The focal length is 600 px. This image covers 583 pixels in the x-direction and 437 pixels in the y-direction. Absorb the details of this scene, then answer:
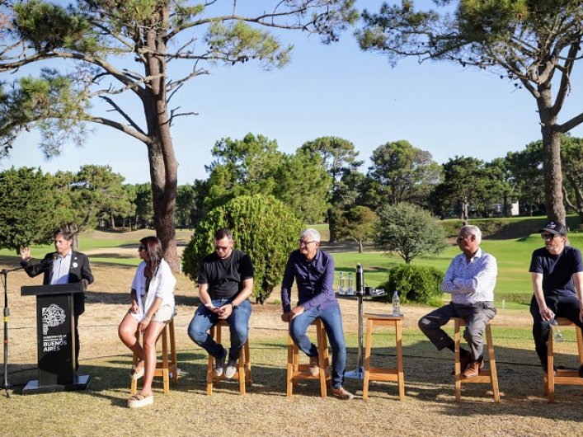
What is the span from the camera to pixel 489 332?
229 inches

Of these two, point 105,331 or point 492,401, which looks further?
point 105,331

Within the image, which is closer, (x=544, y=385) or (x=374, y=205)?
(x=544, y=385)

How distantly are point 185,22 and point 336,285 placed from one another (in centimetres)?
1022

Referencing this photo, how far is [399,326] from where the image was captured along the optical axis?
602 cm

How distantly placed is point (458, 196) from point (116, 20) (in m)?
53.8

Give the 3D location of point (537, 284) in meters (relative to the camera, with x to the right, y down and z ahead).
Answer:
(2.42, 0.65, 5.87)

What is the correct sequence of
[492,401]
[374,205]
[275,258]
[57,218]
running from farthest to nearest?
1. [374,205]
2. [57,218]
3. [275,258]
4. [492,401]

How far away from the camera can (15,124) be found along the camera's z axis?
1419cm

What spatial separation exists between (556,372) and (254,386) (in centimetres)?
312

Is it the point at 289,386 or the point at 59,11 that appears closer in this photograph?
the point at 289,386

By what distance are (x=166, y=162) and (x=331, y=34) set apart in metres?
6.28

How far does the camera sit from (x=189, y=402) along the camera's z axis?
5.73 metres

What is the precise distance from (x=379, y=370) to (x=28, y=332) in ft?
23.4

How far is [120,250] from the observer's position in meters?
45.1

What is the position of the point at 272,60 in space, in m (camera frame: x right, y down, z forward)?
(-0.52, -4.30, 16.25)

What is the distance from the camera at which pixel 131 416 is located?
5.27 m

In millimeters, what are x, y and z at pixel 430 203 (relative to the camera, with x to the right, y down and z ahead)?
(15306, -1685, 65958)

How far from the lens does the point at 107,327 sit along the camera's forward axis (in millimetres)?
11400

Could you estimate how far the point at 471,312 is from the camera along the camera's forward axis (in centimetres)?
599

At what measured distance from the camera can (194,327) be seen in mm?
6124

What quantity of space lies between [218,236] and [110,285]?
13139 mm

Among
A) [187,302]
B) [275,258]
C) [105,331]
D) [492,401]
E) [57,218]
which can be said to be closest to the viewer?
[492,401]
